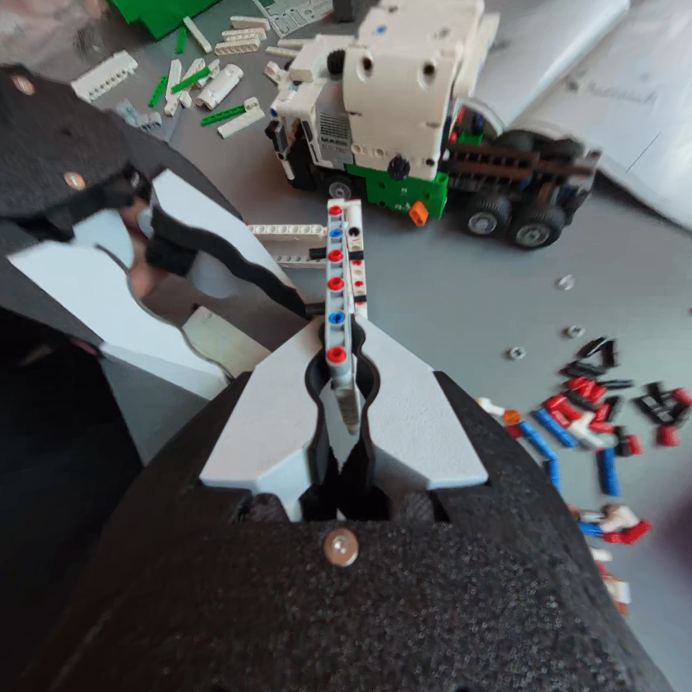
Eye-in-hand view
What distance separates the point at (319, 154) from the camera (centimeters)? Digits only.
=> 20.1
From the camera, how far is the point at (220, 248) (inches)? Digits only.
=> 6.0
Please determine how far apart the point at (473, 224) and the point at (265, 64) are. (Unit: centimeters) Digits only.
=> 31.5
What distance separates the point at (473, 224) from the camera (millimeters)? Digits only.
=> 204
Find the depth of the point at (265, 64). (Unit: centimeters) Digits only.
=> 32.5
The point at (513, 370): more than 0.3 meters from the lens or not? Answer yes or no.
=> No
